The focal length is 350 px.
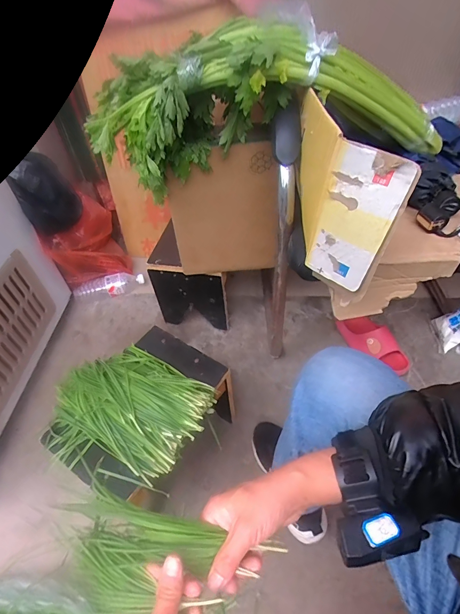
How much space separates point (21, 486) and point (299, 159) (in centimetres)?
94.0

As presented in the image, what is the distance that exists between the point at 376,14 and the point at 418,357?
2.762 ft

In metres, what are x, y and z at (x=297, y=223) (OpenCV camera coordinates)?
(0.124, -0.153, 0.636)

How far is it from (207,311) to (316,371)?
0.585m

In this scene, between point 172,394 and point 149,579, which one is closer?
point 149,579

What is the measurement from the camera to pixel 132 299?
1.155 meters

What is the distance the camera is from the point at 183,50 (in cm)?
50.8

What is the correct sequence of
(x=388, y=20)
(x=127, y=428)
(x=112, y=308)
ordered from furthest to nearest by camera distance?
(x=112, y=308), (x=388, y=20), (x=127, y=428)

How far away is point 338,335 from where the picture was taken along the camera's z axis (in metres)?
1.006

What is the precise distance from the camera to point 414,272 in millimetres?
609

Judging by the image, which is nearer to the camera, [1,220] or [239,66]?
[239,66]

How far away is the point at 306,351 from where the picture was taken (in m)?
1.015

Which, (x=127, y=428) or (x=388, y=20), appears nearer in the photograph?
(x=127, y=428)

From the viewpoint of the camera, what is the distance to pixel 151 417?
559 mm

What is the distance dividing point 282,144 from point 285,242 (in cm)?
16.7

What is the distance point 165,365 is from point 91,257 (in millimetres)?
555

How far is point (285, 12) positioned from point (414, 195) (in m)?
0.379

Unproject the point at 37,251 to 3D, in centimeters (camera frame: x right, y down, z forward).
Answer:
(-51.4, -14.9, 92.4)

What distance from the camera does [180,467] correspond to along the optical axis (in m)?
0.769

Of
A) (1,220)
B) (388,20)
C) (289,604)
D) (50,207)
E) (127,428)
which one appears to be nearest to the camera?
(127,428)

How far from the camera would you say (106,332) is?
3.521 ft

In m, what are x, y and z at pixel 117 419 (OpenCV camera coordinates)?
(-0.185, 0.184, 0.569)

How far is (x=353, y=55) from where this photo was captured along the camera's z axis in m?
0.515
